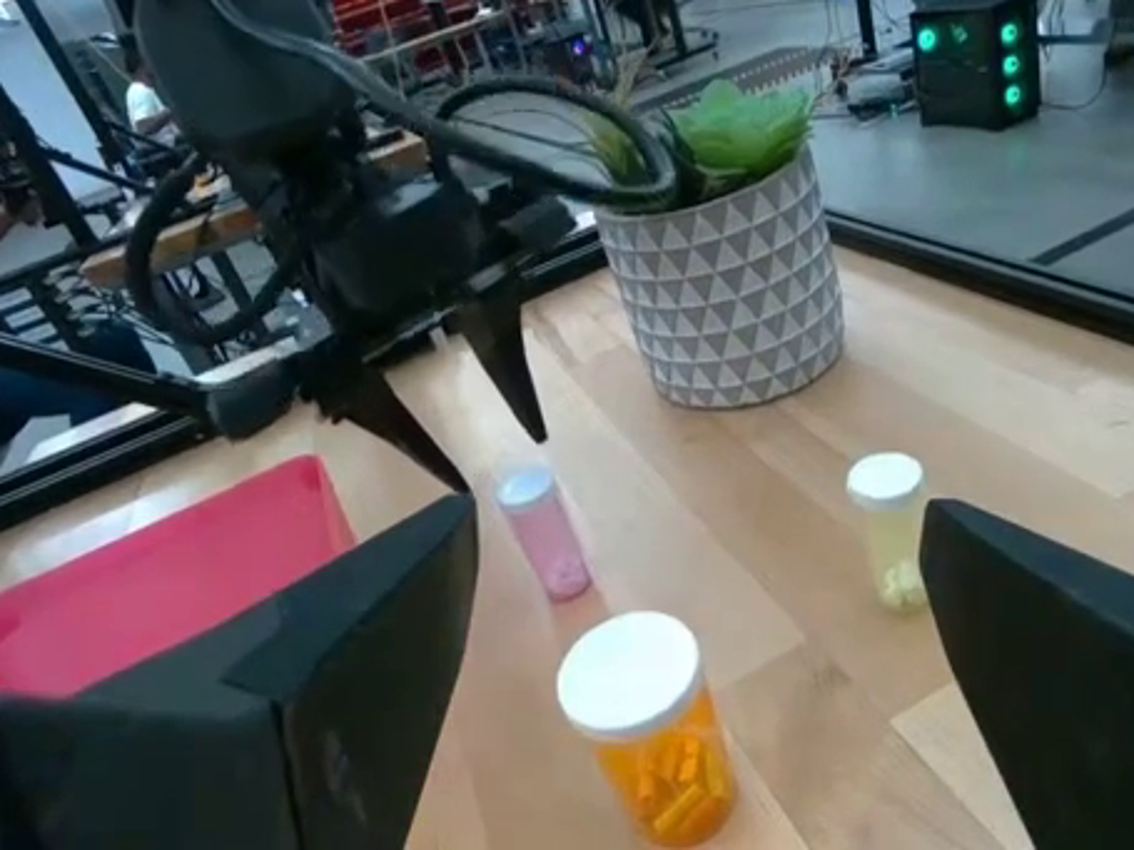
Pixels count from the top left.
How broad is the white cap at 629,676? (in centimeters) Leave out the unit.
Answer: 4.5
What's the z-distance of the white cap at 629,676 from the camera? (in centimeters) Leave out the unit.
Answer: 24.3
